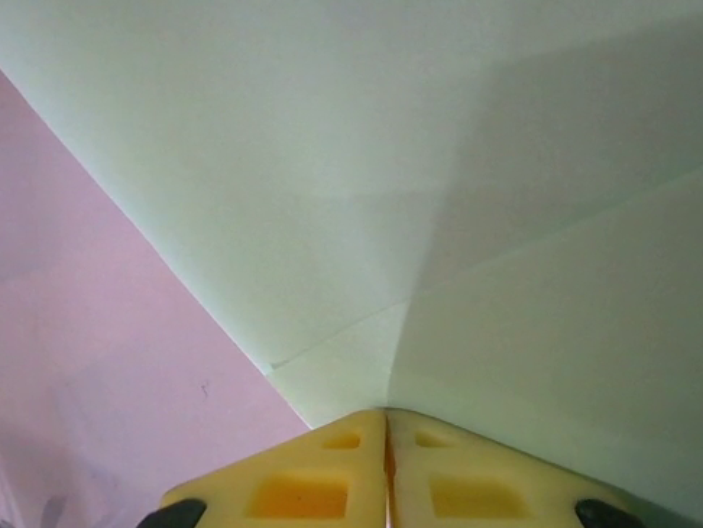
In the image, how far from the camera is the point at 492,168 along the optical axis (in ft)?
0.204

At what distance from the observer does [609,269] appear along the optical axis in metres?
0.059

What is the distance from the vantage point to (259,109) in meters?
0.080

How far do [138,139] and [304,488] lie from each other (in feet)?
0.213

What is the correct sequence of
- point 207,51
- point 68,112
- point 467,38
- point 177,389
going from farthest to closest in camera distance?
point 177,389 → point 68,112 → point 207,51 → point 467,38

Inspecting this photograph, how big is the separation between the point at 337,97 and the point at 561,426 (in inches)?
2.00

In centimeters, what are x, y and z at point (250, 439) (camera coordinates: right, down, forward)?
(-2.1, 3.7, 12.5)

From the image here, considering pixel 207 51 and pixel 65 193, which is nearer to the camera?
pixel 207 51

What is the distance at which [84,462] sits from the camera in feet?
0.677

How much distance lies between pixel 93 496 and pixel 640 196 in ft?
0.744

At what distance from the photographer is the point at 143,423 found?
157mm

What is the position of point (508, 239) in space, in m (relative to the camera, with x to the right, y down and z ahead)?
(0.018, -0.003, 0.065)

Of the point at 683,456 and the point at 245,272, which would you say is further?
the point at 245,272

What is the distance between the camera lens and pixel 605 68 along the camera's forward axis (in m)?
0.051

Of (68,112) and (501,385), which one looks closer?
(501,385)

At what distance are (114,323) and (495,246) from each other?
10.5 centimetres

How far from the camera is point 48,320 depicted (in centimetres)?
16.6

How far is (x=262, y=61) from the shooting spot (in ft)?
0.247

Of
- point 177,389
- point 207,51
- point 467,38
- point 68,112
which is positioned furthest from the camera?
point 177,389

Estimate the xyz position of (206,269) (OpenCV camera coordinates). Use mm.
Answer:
(-26, 1, 106)

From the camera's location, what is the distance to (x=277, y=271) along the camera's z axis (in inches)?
3.69

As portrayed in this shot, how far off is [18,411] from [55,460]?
0.94 inches

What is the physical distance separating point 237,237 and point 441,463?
1.90 inches
